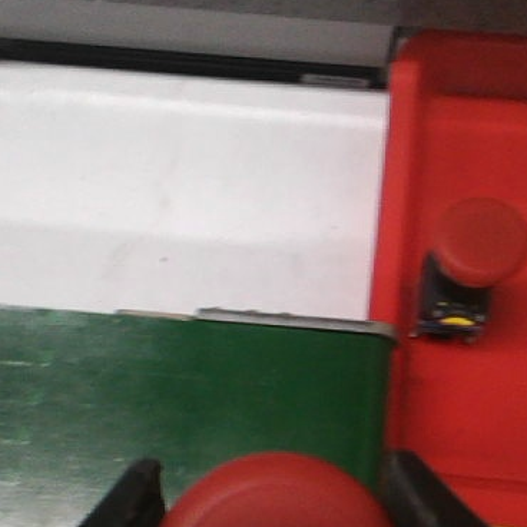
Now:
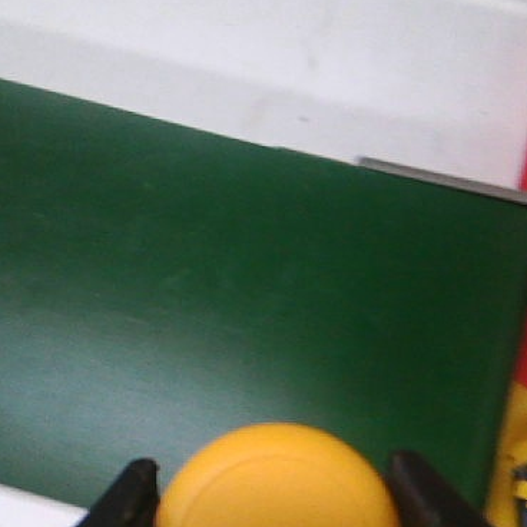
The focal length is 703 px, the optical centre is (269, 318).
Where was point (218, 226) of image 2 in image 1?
[71, 406]
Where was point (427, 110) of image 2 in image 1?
[281, 233]
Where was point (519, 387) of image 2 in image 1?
hidden
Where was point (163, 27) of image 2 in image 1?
[16, 190]
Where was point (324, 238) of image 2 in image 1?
[178, 400]
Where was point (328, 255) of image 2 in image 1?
[184, 417]
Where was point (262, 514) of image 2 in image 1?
moved
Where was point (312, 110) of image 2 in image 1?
[172, 250]
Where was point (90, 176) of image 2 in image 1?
out of view
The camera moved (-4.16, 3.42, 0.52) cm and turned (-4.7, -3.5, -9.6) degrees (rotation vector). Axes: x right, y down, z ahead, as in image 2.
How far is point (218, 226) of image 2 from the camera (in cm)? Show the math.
Match in image 1: (71, 406)
Lens distortion: small
Without the rotation = (71, 406) rotated by (4.7, 3.5, 9.6) degrees = (110, 317)
Disparity in x = 110 − 218 = -108 px
Pixels from centre = 110 − 269 = -159 px
Depth = (focal length × move right − pixels from centre × move ahead) ÷ disparity = (703 × (-4.16) − (-159) × 0.52) ÷ (-108) = (-2924.48 − (-82.68)) ÷ (-108) = -2841.8 ÷ (-108) = 26.3 cm
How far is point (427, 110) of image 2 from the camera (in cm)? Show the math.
Match in image 1: (281, 233)
Lens distortion: small
Without the rotation = (281, 233) rotated by (4.7, 3.5, 9.6) degrees = (343, 181)
Disparity in x = 343 − 427 = -84 px
Pixels from centre = 343 − 269 = 74 px
Depth = (focal length × move right − pixels from centre × move ahead) ÷ disparity = (703 × (-4.16) − 74 × 0.52) ÷ (-84) = (-2924.48 − 38.48) ÷ (-84) = -2962.96 ÷ (-84) = 35.3 cm
